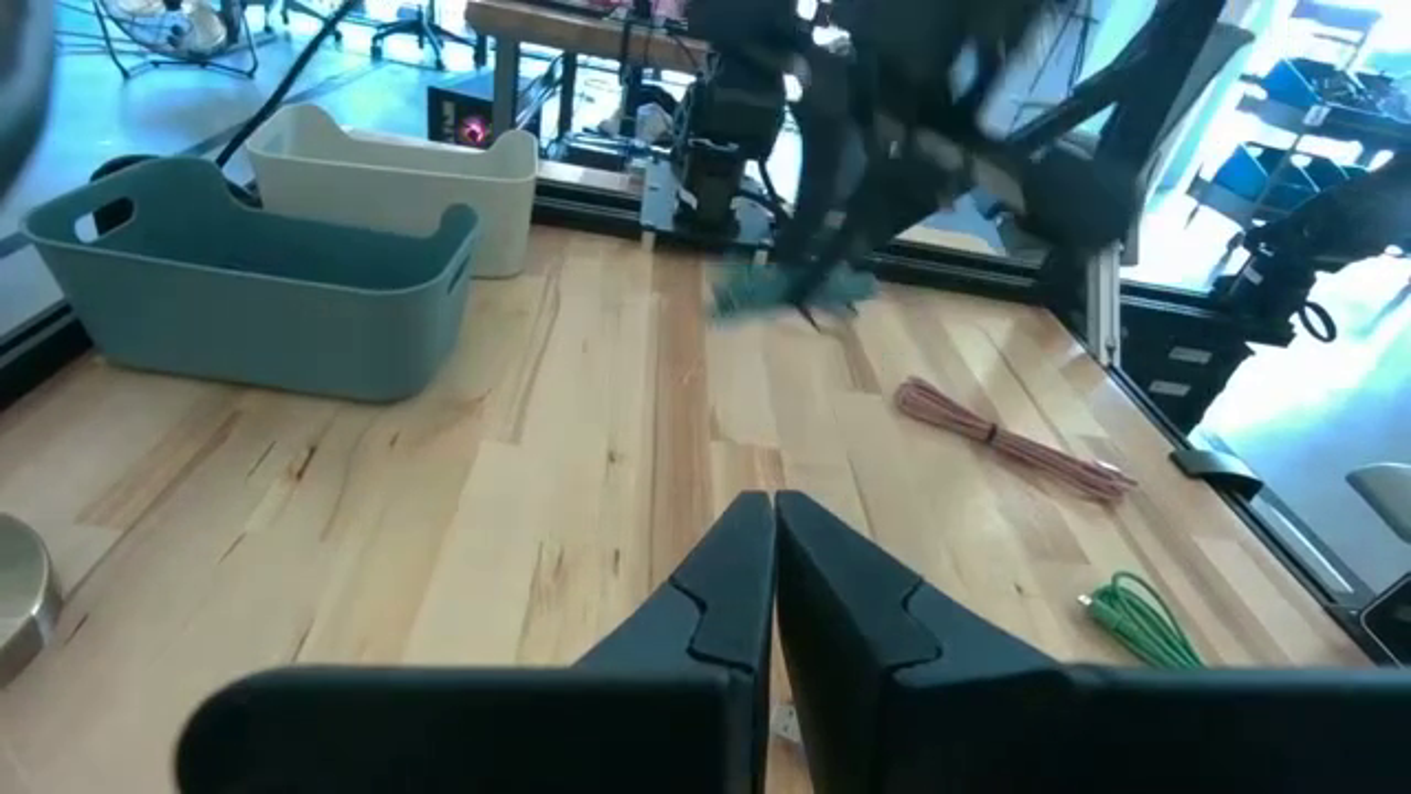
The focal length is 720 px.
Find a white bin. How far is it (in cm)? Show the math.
Location: (345, 177)
Edge pixels: (257, 174), (530, 207)
Size in pixels = √((530 − 257)² + (207 − 174)²) = 275 px
Real size ≈ 18.0 cm
Distance from the camera = focal length × real size ÷ size in pixels = 720 × 18.0 ÷ 275 = 47.1 cm
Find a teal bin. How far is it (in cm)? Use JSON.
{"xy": [223, 290], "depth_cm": 35.3}
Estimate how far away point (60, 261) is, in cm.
34.5
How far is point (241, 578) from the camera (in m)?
0.304
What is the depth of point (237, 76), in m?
3.441
